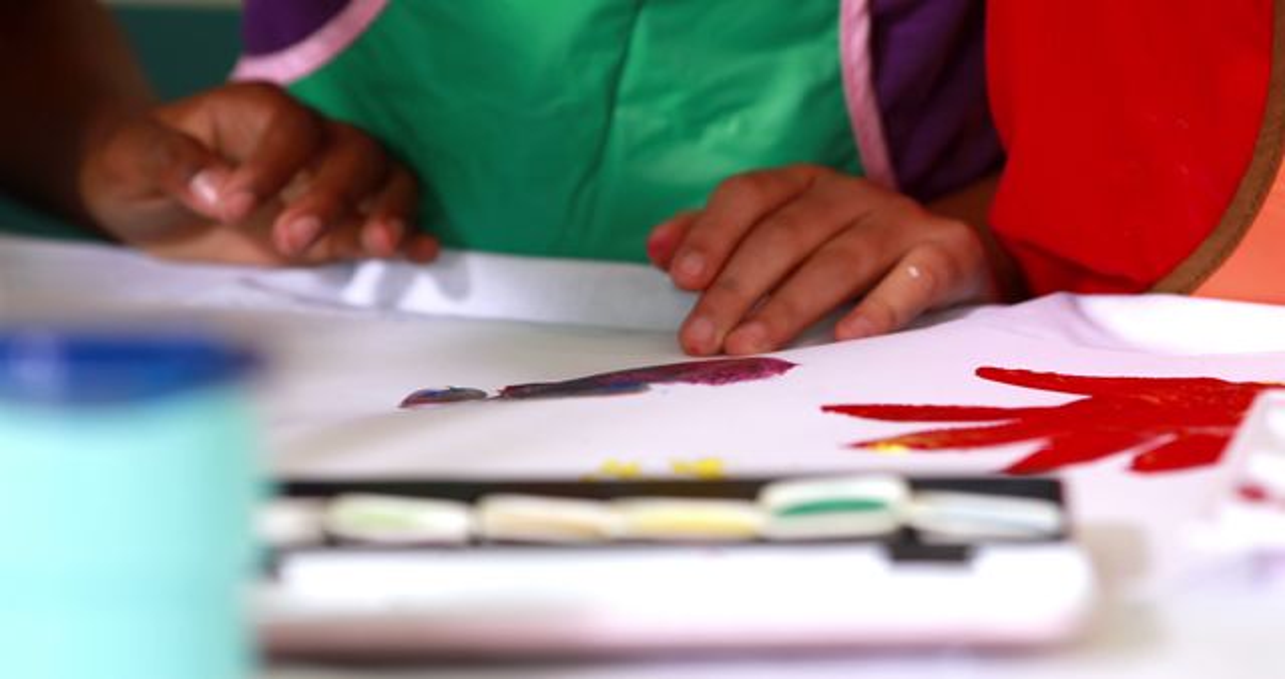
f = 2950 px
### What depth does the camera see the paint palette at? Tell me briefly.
About 0.671 meters from the camera.

